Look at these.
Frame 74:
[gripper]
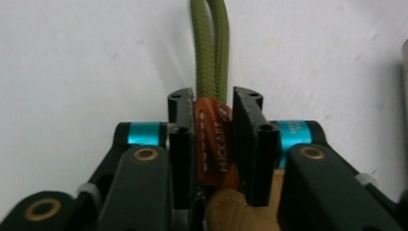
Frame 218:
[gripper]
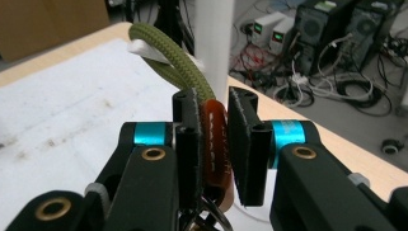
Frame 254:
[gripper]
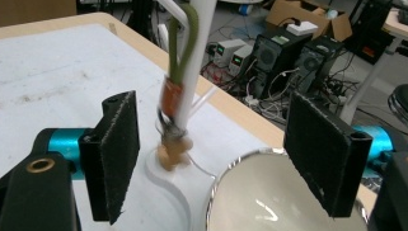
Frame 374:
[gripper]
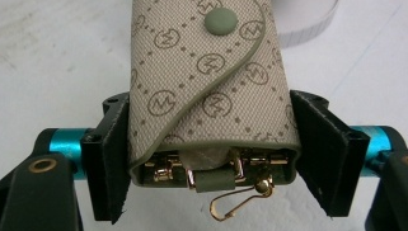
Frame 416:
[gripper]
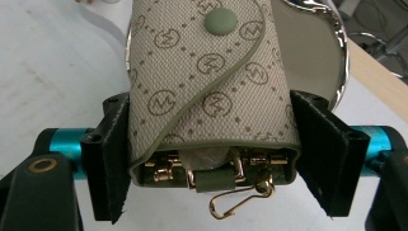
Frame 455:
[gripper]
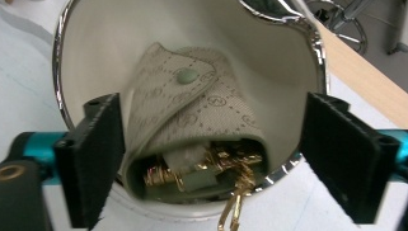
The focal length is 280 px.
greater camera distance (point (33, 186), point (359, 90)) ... Point (359, 90)
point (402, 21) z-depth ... 1462 mm
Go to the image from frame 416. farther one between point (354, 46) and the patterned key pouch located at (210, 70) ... Point (354, 46)
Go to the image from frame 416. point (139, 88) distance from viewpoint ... 97 mm
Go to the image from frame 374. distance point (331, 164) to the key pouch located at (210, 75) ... 46 mm
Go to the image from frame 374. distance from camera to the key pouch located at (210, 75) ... 93 mm
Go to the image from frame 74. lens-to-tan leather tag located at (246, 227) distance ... 85 mm
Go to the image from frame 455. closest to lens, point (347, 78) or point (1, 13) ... Point (1, 13)
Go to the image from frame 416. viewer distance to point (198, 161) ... 95 mm
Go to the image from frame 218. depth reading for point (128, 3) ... 1188 mm
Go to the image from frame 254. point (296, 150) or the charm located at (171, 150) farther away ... The charm located at (171, 150)
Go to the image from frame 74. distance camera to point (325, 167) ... 68 mm
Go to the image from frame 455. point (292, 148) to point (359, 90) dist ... 239 mm
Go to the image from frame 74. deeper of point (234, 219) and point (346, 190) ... Point (234, 219)
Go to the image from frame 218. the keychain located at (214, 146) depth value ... 110 mm
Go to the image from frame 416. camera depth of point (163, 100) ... 92 mm
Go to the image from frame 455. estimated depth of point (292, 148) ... 113 mm
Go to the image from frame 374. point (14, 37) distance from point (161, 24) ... 172 mm
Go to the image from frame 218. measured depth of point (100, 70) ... 490 mm
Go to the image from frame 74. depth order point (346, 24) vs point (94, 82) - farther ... Point (346, 24)
